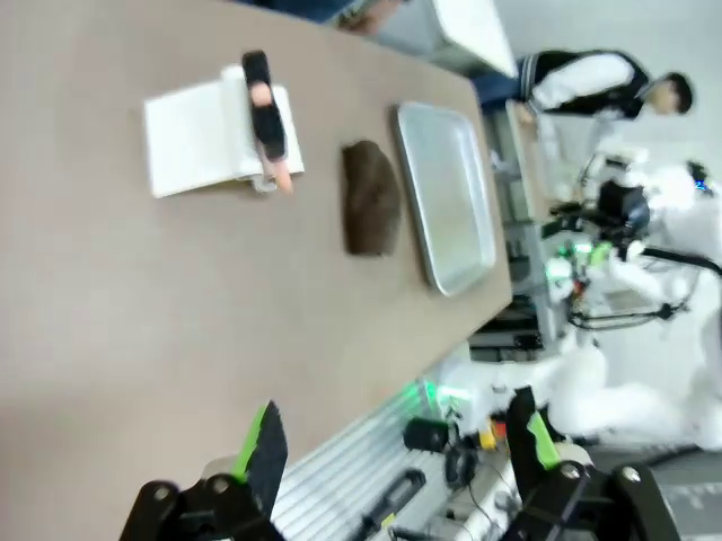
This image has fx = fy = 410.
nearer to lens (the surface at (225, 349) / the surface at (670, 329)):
surface at (225, 349)
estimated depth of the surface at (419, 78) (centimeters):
77.0
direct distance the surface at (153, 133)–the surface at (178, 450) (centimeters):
31.5
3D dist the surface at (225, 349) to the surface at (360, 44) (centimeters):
54.6
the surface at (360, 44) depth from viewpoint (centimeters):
63.1
